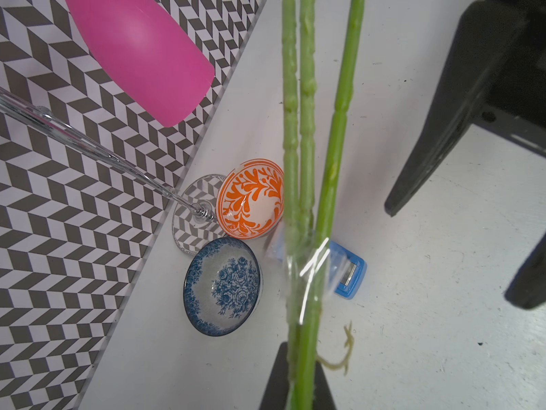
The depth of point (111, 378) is 15.4 inches.
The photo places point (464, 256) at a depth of 9.7 inches.
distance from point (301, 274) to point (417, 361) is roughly 10.5 inches
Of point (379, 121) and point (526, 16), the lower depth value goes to point (526, 16).
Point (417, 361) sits 9.1 inches from the camera.
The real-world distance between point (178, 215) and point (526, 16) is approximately 17.5 inches.
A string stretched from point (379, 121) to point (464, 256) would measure 8.1 inches.
